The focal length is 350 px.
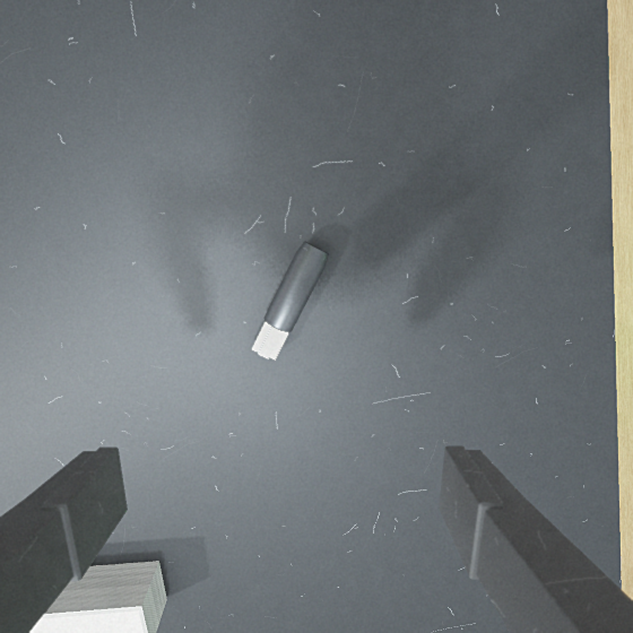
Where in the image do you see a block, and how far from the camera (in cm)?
(109, 601), 18.2 cm

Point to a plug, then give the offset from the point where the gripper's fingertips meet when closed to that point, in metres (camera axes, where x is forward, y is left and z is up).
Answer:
[291, 298], offset (0.054, 0.002, 0.052)

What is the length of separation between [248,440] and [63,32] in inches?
7.39

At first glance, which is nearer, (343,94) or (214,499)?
(343,94)

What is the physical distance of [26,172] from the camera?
0.144 metres

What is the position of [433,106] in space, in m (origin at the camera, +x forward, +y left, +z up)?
(0.146, -0.048, 0.086)

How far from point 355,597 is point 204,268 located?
0.220 metres

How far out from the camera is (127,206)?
0.490ft

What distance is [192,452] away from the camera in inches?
7.29

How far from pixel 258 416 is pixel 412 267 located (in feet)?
0.349

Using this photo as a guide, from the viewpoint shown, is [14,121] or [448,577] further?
[448,577]

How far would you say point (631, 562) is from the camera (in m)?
1.513

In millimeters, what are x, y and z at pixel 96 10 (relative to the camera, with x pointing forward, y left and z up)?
(130, 81, 112)

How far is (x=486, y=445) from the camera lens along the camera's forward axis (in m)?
0.195

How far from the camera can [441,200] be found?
0.156m

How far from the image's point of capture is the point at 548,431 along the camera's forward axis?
0.195 metres

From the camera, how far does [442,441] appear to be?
0.192 metres

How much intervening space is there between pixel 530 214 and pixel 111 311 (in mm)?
196
